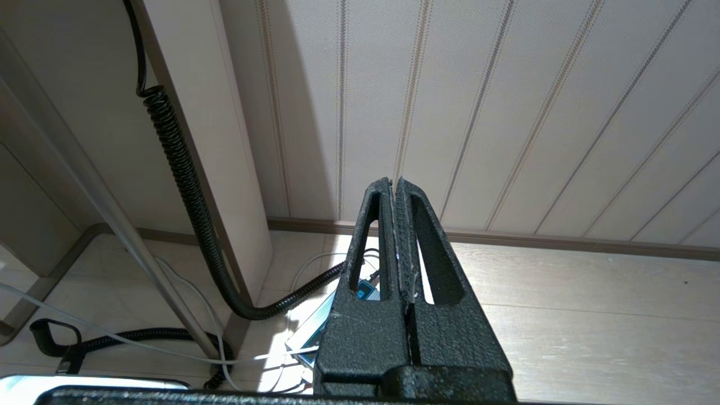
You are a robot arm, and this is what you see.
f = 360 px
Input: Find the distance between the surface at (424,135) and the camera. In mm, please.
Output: Close to 679mm.
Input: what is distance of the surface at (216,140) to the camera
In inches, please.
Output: About 20.3in.
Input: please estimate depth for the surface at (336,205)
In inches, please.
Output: That's 34.4in.
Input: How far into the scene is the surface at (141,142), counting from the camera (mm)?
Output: I'd estimate 698mm.
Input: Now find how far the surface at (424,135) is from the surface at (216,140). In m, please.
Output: Approximately 0.367m.
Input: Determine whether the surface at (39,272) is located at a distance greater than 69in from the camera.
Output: No
